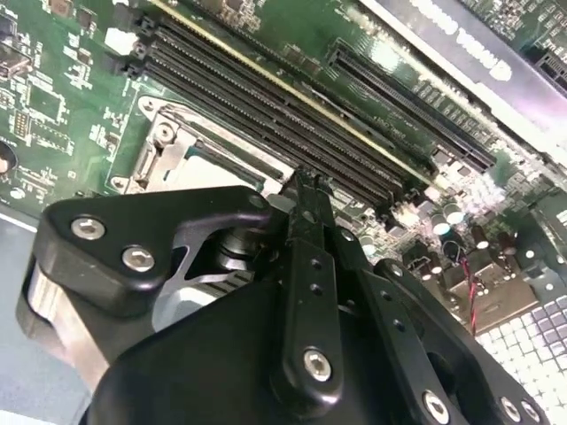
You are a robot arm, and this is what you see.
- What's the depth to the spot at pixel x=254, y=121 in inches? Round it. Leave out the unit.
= 6
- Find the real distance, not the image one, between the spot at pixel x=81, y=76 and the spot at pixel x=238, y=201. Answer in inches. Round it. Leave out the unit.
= 4
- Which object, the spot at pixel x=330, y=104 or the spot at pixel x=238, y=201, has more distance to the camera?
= spot at pixel x=330, y=104
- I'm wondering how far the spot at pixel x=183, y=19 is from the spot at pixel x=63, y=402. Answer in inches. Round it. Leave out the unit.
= 13
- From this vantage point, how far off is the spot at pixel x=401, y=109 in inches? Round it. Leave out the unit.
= 6
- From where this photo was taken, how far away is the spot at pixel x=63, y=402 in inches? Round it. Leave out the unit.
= 12
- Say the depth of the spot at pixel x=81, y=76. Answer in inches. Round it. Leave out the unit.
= 6
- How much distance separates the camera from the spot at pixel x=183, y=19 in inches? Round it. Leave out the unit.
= 5
